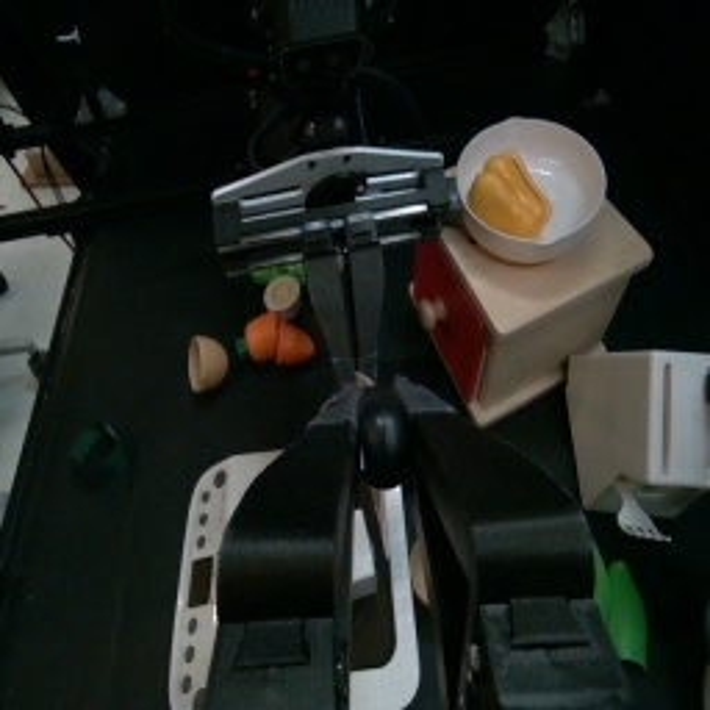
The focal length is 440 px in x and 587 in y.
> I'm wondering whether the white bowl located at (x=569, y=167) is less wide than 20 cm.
Yes.
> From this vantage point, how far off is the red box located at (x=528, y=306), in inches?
The red box located at (x=528, y=306) sits about 13.1 in away.
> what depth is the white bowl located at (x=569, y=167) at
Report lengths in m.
Depth: 0.367 m.
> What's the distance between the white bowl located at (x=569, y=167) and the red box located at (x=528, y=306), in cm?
About 10.9 cm.
